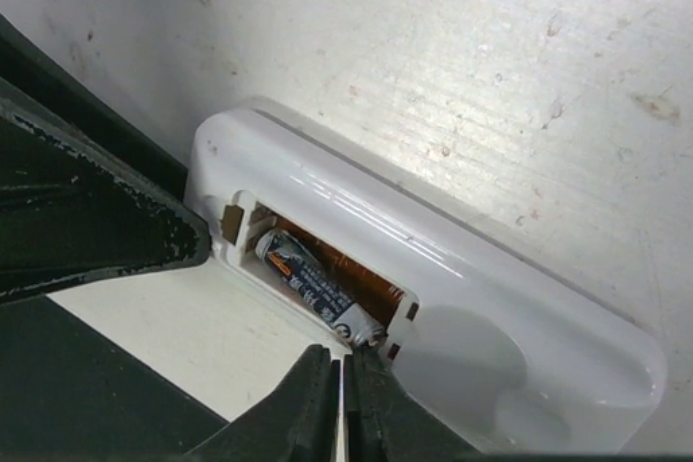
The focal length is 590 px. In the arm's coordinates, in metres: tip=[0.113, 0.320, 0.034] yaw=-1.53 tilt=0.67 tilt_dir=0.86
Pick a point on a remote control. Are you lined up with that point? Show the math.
Remote control: pixel (485, 318)
Going straight down, the gripper lands at: (339, 354)
Error right in the picture ≈ 0.035 m
Error up in the picture ≈ 0.017 m
Picture right, in the arm's axes = (cos(yaw), sin(yaw)) = (cos(-1.53), sin(-1.53)) = (0.041, -0.999)
Picture up, in the arm's axes = (-sin(yaw), cos(yaw)) = (0.999, 0.041)
Move = error right × picture right + error up × picture up = 0.035 × (0.041, -0.999) + 0.017 × (0.999, 0.041) = (0.018, -0.034) m
Target = tip + move = (0.113, 0.320) + (0.018, -0.034) = (0.131, 0.286) m
Length of the move = √(0.018² + (-0.034)²) = 0.038 m
Lined up (within 0.02 m)? 0.038 ≥ 0.02, so no
